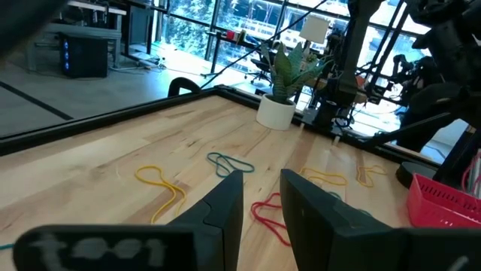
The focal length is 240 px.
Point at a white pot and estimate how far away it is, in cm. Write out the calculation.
Pixel: (274, 112)
Edges: (259, 107), (292, 118)
Size in pixels = sqrt((292 - 259)^2 + (118 - 107)^2) = 35 px
Physical size ≈ 9.6 cm
Distance from the camera = focal length * physical size / size in pixels = 240 * 9.6 / 35 = 65.8 cm
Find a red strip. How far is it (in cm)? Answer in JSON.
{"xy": [258, 204], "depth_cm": 36.6}
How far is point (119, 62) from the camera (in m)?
3.99
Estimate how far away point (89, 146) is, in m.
0.39
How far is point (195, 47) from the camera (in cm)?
411.7
